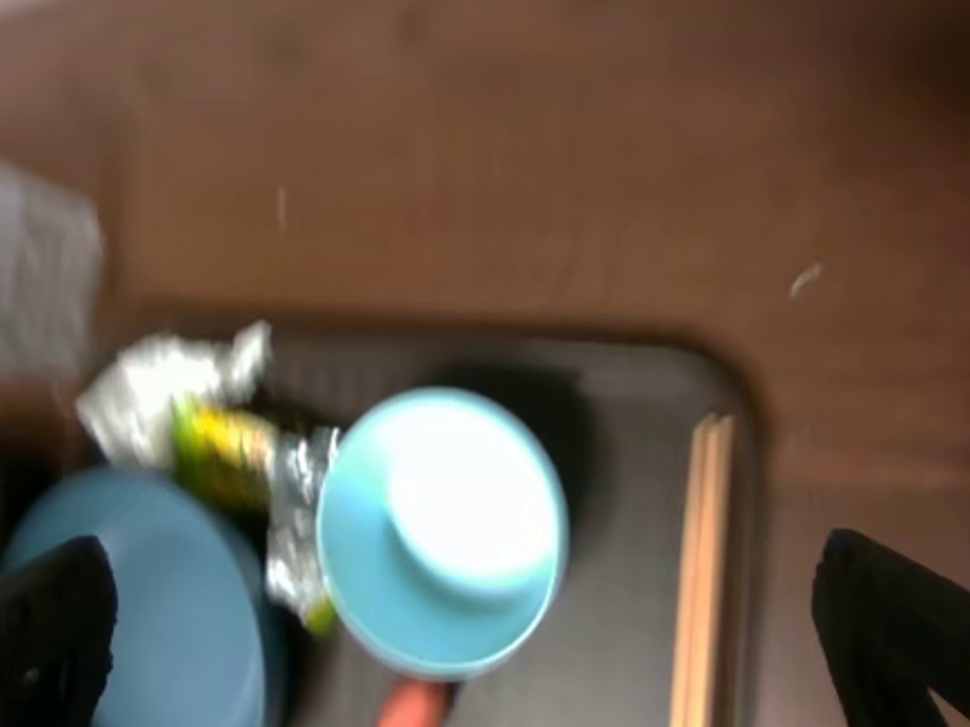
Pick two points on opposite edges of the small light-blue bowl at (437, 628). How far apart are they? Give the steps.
Actual size ≈ 12.6 cm
Edge pixels: (441, 390), (441, 679)
Size in pixels = 679 - 390 = 289 px
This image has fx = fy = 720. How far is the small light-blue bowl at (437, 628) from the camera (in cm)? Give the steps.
Distance from the camera = focal length · actual size / size in pixels = 720 · 12.6 / 289 = 31.4 cm
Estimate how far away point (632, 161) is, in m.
0.35
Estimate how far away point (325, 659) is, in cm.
38.9
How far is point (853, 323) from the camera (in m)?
0.31
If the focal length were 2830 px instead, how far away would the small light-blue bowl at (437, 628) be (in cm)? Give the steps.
Distance from the camera = focal length · actual size / size in pixels = 2830 · 12.6 / 289 = 123.4 cm
